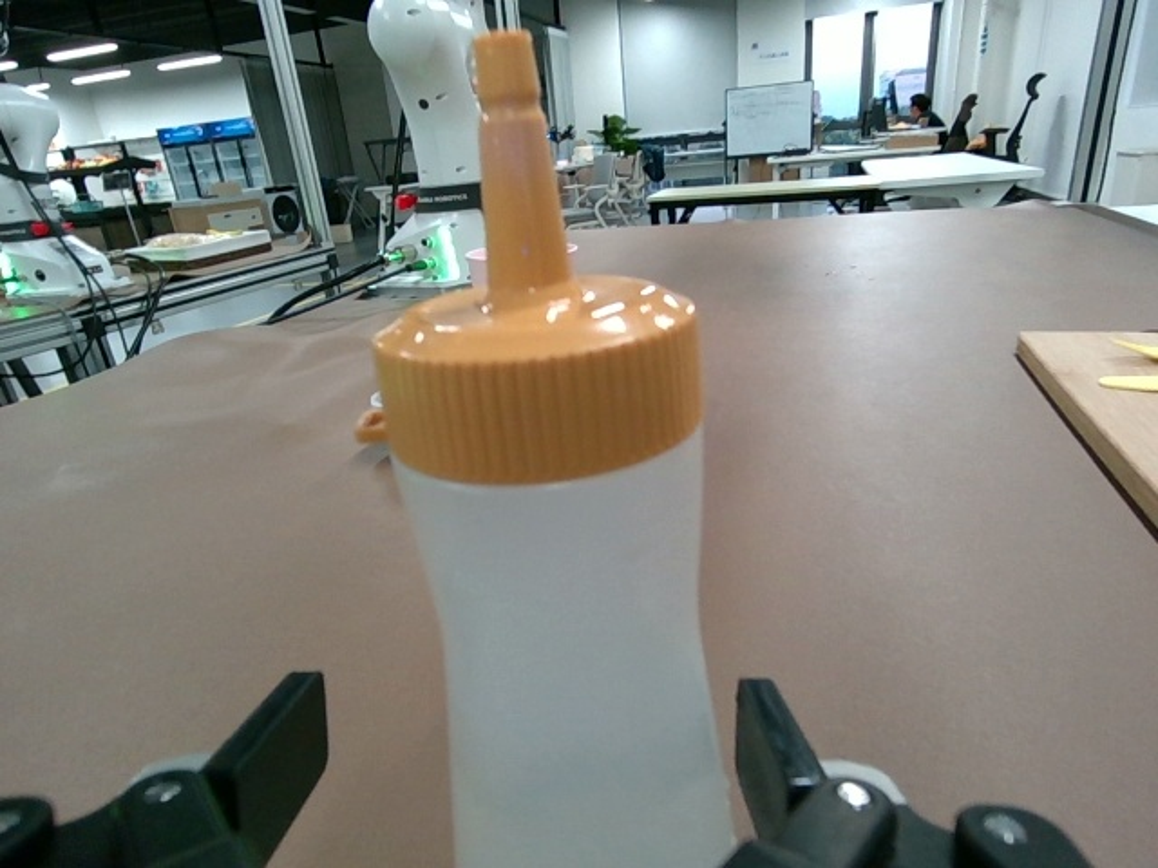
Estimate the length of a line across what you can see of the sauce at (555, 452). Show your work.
Real size ≈ 4.4 cm
Edge pixels: (395, 465), (700, 441)
Size in pixels = √((700 - 395)² + (465 - 441)²) = 306 px
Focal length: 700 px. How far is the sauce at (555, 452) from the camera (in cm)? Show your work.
Distance from the camera = focal length × real size / size in pixels = 700 × 4.4 / 306 = 10.1 cm
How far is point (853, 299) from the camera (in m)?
0.777
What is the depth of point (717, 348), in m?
0.648
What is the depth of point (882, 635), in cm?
26.9
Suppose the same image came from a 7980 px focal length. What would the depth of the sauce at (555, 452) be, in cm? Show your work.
Distance from the camera = focal length × real size / size in pixels = 7980 × 4.4 / 306 = 114.7 cm
